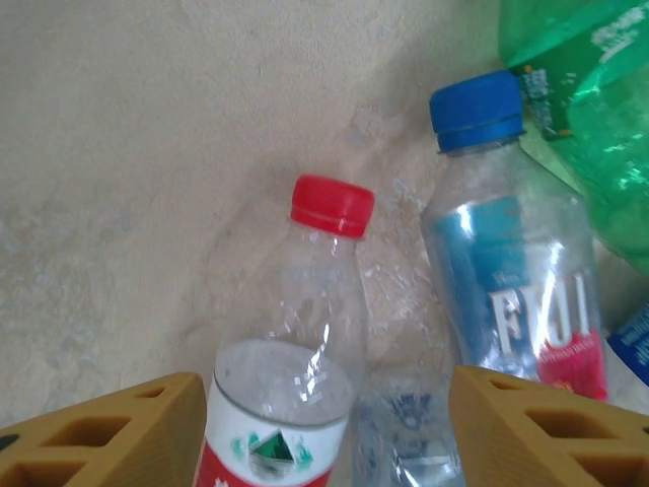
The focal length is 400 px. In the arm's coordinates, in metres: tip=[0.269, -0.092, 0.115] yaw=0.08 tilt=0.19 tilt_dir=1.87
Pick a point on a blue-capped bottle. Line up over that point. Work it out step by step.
Blue-capped bottle: pixel (508, 274)
Spot straight below the gripper: (332, 258)
Offset right in the picture ~ 0.059 m
Offset up in the picture ~ 0.013 m, ignoring height (the point only appears below the landing spot because of the viewpoint)
Picture right, in the arm's axes = (cos(yaw), sin(yaw)) = (cos(0.08), sin(0.08)) = (0.997, 0.080)
Picture up, in the arm's axes = (-sin(yaw), cos(yaw)) = (-0.080, 0.997)
Move = offset right * picture right + offset up * picture up = 0.059 * (0.997, 0.080) + 0.013 * (-0.080, 0.997) = (0.058, 0.018) m
Goal = tip + move = (0.269, -0.092) + (0.058, 0.018) = (0.327, -0.074) m
Length of the move = sqrt(0.058**2 + 0.018**2) = 0.061 m
Lined up before moving (within 0.02 m)? 0.061 >= 0.02, so no
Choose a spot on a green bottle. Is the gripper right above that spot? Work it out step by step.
Green bottle: pixel (579, 112)
Spot straight below the gripper: (332, 258)
Offset right in the picture ~ 0.081 m
Offset up in the picture ~ 0.066 m
Picture right, in the arm's axes = (cos(yaw), sin(yaw)) = (cos(0.08), sin(0.08)) = (0.997, 0.080)
Picture up, in the arm's axes = (-sin(yaw), cos(yaw)) = (-0.080, 0.997)
Move = offset right * picture right + offset up * picture up = 0.081 * (0.997, 0.080) + 0.066 * (-0.080, 0.997) = (0.075, 0.072) m
Goal = tip + move = (0.269, -0.092) + (0.075, 0.072) = (0.344, -0.020) m
Length of the move = sqrt(0.075**2 + 0.072**2) = 0.104 m
Lined up (within 0.02 m)? 0.104 >= 0.02, so no
